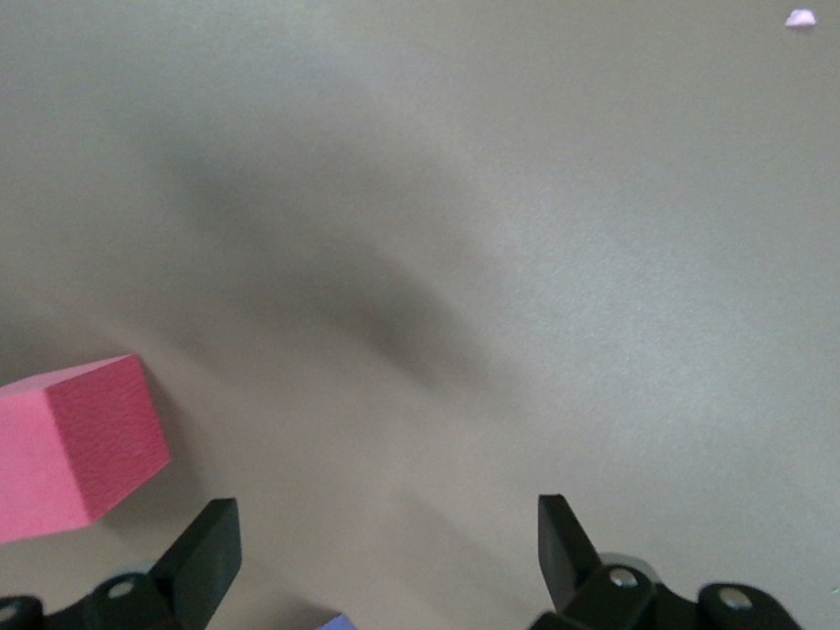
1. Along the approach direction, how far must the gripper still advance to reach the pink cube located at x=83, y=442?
about 1.8 inches
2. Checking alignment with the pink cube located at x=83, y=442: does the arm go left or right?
left
